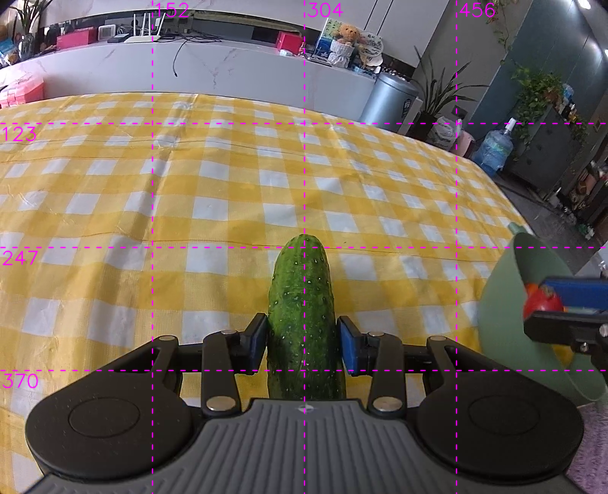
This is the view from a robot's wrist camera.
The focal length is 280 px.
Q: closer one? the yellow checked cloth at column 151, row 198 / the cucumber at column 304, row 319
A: The cucumber is the nearer one.
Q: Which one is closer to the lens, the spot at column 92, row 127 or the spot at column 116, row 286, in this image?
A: That's the spot at column 116, row 286.
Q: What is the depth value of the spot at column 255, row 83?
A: Maybe 134.5 cm.
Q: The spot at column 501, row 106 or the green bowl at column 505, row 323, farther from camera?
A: The spot at column 501, row 106 is the more distant one.
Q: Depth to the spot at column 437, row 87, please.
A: Depth: 164.3 cm.
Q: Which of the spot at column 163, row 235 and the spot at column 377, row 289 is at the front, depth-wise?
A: Should be the spot at column 163, row 235.
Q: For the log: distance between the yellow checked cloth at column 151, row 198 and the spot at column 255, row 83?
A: About 144.1 cm apart.
